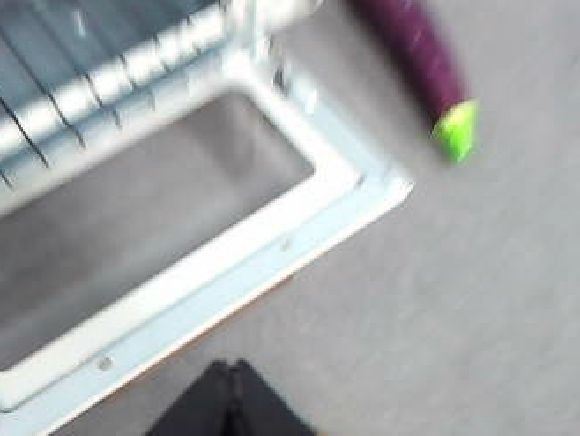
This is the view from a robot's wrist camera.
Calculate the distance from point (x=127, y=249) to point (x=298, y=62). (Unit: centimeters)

18.6

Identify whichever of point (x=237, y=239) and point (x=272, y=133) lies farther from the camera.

point (x=272, y=133)

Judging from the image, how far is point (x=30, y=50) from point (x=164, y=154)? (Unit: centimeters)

11.2

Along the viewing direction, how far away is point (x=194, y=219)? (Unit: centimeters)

50.8

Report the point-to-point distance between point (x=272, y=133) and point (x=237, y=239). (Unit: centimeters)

11.7

